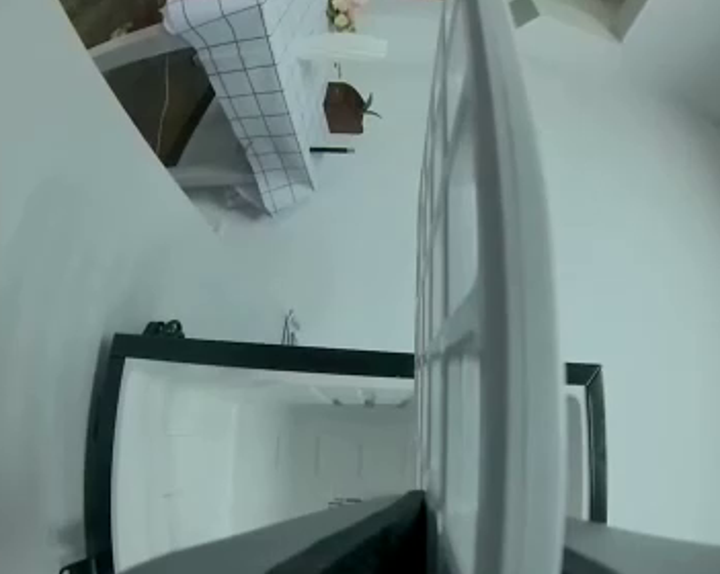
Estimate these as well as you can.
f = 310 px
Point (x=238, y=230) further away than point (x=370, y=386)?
Yes.

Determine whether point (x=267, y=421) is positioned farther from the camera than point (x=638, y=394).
No.

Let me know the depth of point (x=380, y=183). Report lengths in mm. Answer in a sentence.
The camera is separated from point (x=380, y=183) by 1078 mm.

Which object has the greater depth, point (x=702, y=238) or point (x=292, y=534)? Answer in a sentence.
Given point (x=702, y=238) and point (x=292, y=534), the farther one from the lens is point (x=702, y=238).

